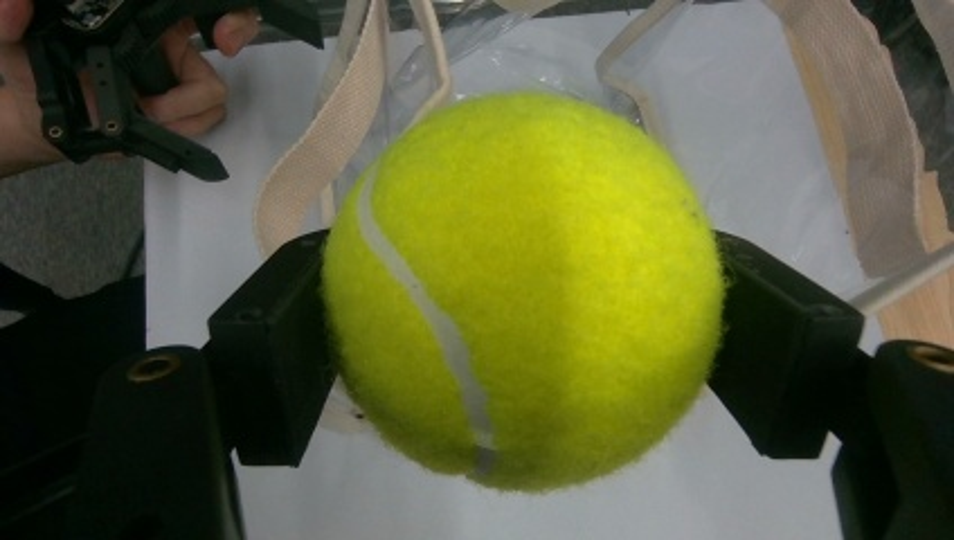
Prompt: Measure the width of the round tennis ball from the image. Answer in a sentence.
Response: To fit around the round tennis ball, the fingers should spread 6.4 cm.

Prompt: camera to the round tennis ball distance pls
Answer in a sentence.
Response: The distance between the lens and the round tennis ball is 6.8 cm.

